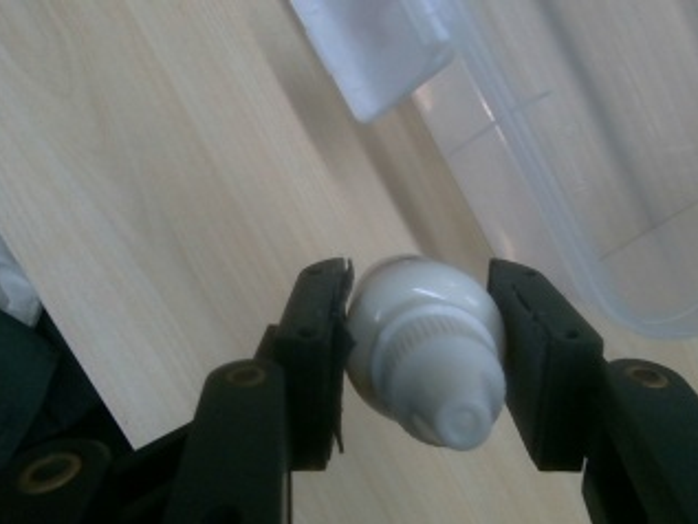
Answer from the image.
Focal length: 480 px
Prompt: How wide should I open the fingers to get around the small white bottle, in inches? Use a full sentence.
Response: The width of the small white bottle is 1.0 inches.

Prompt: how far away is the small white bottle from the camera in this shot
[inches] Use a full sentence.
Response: From the viewpoint of this photo, the small white bottle is 3.2 inches away.

